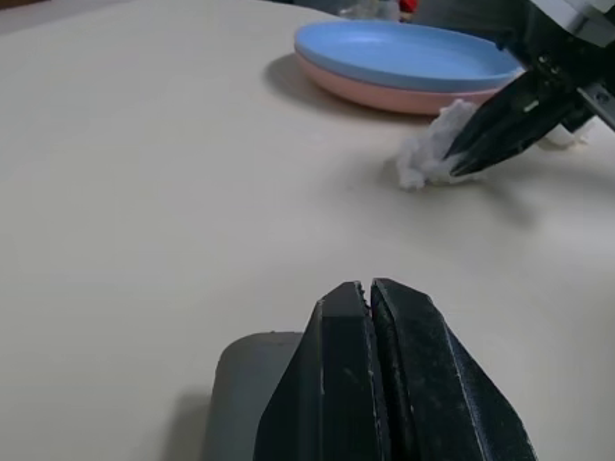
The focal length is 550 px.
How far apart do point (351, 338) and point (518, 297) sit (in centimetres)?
20.2

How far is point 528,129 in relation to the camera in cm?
30.1

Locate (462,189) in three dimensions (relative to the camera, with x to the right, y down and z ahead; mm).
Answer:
(95, -25, 333)

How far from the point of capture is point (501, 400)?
0.219ft

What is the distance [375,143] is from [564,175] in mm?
127

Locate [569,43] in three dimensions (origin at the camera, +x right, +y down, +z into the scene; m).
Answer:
(0.138, -0.098, 0.288)

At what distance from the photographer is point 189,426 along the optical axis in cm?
17.9

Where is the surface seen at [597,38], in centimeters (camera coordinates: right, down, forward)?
(14.8, -9.8, 27.9)

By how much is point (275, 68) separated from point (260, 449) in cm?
45.8

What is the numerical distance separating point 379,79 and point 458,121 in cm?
8.5

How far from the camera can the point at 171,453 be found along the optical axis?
17.0 centimetres

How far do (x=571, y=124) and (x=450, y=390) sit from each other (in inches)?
11.73

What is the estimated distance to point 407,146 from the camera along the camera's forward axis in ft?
1.145

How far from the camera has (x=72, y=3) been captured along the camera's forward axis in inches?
25.52

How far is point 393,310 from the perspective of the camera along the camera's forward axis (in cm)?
7.8

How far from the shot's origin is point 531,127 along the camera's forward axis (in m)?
0.301

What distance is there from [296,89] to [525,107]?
20.2 cm

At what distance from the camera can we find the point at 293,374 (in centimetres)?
7.0
